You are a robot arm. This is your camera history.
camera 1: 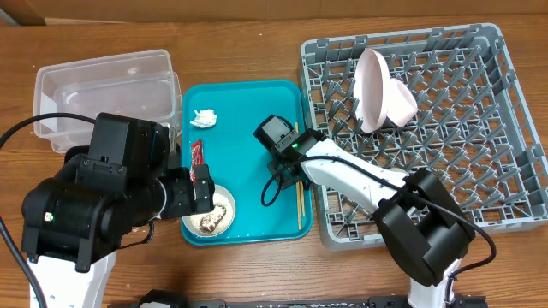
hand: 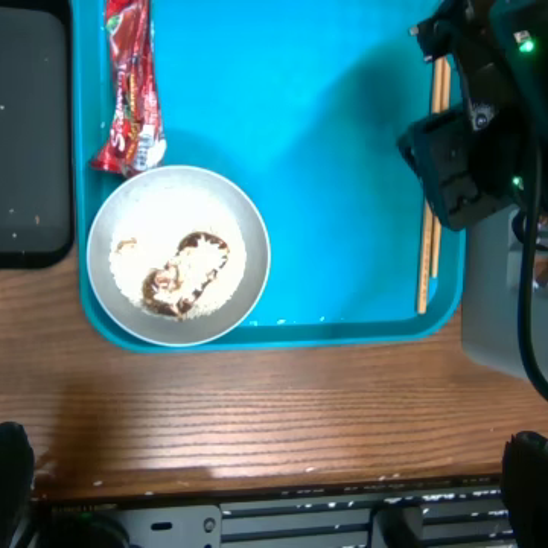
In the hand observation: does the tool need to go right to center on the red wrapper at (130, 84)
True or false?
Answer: false
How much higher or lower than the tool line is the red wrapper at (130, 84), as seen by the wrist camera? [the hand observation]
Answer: up 4.3 cm
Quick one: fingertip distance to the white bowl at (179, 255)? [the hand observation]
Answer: 26.4 cm
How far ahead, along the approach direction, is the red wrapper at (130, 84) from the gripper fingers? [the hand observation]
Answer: 26.8 cm
